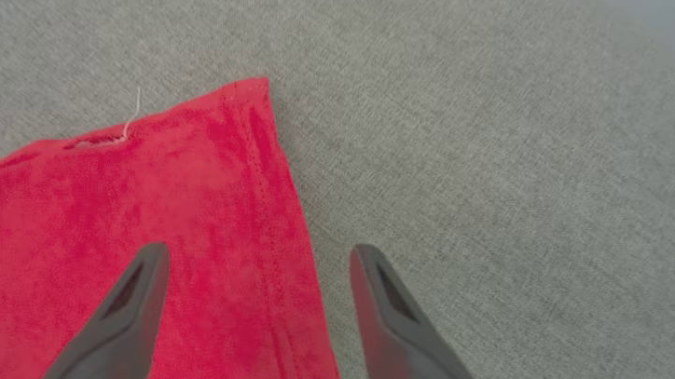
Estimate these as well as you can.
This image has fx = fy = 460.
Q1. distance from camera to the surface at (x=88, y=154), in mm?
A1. 161 mm, roughly.

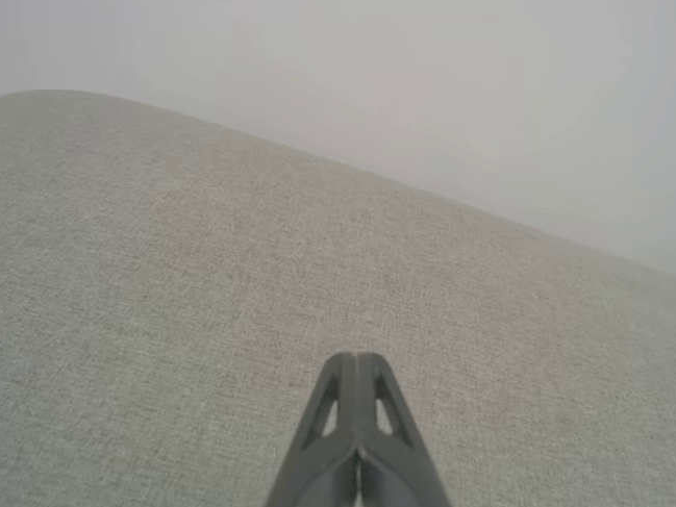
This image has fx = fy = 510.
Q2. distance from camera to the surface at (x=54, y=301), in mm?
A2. 237 mm, roughly.

